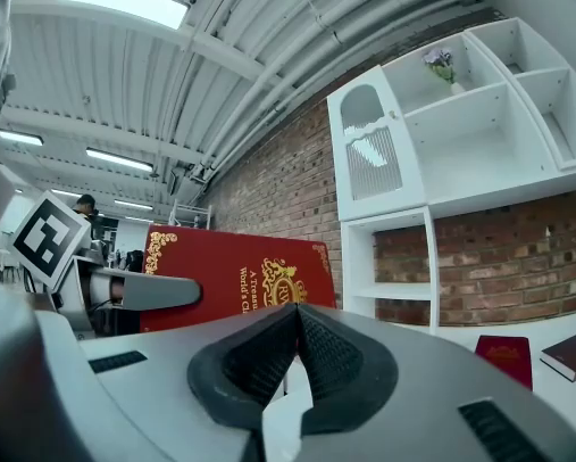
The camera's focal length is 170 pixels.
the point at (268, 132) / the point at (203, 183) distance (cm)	184
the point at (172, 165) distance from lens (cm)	308
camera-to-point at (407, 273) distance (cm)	65
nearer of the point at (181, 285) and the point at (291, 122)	point at (181, 285)
